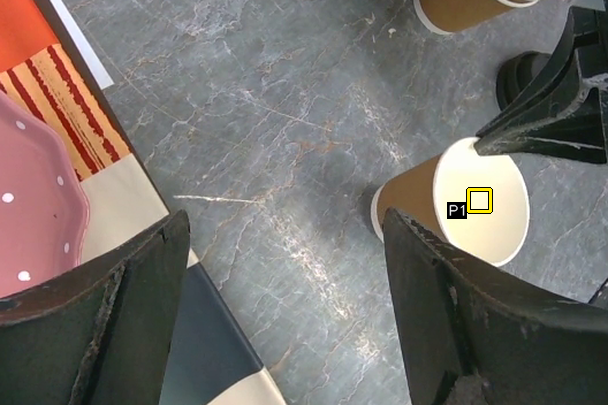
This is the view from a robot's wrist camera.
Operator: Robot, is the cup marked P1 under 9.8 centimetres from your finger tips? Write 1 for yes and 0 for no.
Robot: 0
